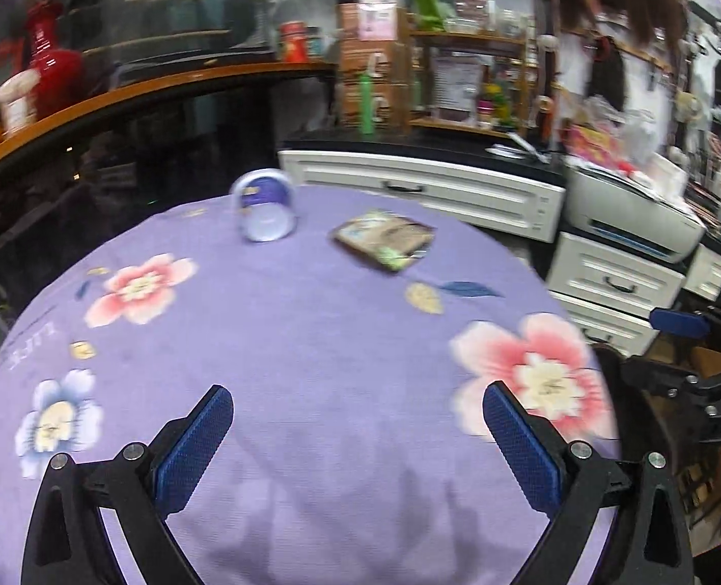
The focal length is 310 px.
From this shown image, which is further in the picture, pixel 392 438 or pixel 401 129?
pixel 401 129

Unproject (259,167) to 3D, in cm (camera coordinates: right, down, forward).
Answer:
(-47.5, -59.4, 134.6)

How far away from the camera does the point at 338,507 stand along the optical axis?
0.147 m

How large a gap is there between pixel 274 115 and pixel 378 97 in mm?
612

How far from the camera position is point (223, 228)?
1.434 ft

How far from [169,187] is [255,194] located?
121.8 centimetres

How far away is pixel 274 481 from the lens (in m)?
0.159

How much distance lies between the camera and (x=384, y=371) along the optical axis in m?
0.227

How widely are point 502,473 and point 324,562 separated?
118mm

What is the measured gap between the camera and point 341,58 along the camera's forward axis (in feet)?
2.725

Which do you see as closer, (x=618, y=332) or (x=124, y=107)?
(x=124, y=107)

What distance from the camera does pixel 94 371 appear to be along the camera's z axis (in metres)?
0.217

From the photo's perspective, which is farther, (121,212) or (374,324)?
(121,212)

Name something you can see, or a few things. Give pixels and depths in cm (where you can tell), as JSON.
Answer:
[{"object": "printer", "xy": [632, 221]}, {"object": "flat snack wrapper", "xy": [385, 238], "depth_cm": 34.9}, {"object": "purple flowered cloth", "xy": [306, 338], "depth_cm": 25.7}, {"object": "glass counter", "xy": [103, 159]}]

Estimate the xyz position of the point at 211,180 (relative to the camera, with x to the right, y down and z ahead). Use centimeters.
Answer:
(-75.9, -57.5, 139.1)

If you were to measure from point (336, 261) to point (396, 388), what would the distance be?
17.7cm

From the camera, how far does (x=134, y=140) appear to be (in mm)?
1418

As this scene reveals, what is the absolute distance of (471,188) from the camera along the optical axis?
68.6 centimetres
